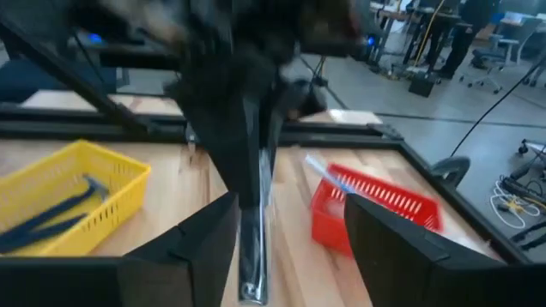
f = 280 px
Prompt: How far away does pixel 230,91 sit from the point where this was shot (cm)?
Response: 15.3 centimeters

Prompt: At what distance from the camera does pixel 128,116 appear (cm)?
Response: 43.2 centimeters

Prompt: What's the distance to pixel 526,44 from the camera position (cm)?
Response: 462.6 centimeters

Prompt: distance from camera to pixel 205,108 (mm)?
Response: 156 millimeters

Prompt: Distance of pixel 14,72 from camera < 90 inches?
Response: yes

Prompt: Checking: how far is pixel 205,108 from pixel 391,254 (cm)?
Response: 12.0 centimeters

